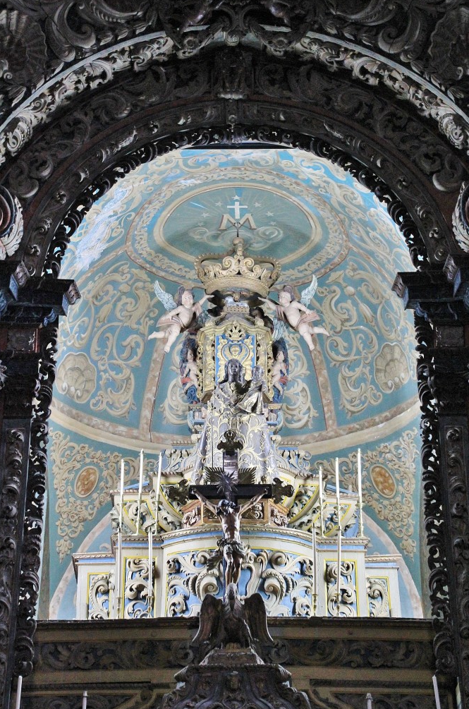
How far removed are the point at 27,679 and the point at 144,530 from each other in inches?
134

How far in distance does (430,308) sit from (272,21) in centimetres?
257

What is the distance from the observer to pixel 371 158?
8.57 meters

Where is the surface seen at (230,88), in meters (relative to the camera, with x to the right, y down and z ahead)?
(-0.03, -2.08, 8.75)

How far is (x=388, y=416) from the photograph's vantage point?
39.0ft

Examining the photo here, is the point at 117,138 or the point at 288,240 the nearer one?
the point at 117,138

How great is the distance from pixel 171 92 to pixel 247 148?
5.45 ft

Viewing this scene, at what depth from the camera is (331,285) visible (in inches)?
479

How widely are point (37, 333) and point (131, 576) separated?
9.36ft

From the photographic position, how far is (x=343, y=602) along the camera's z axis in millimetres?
9735

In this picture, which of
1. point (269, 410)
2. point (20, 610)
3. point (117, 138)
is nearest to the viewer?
point (20, 610)

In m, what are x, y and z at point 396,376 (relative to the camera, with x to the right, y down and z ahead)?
(1.71, 0.23, 11.84)

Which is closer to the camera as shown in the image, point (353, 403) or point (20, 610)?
point (20, 610)

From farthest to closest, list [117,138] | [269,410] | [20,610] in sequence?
1. [269,410]
2. [117,138]
3. [20,610]

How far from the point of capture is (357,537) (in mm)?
10266

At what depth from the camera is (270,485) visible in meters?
7.96

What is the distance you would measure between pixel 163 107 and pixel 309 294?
3.10 m

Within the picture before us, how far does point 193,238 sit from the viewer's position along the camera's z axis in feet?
39.6

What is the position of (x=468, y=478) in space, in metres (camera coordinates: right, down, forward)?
(1.57, 0.83, 7.48)

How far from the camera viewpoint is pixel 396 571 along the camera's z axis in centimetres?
1084

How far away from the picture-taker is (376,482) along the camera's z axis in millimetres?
11969

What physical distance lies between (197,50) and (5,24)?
1499 mm

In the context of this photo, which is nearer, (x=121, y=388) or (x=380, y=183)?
(x=380, y=183)
